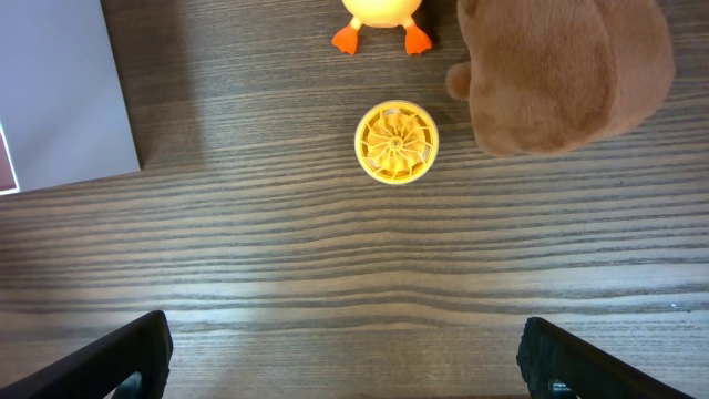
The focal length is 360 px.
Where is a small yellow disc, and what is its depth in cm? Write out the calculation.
Location: (397, 131)
Edge pixels: (355, 142), (438, 142)
Size in pixels = 438 − 355 = 83 px
Actual size ≈ 5.0 cm
Distance from the camera = focal length × actual size / size in pixels = 360 × 5.0 / 83 = 21.7 cm
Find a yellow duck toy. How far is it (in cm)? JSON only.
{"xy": [372, 17], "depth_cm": 20.1}
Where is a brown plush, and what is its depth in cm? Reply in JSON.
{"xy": [565, 78], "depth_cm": 15.5}
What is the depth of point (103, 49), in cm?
24.6
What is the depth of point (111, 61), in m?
0.251
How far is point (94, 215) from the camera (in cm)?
28.5
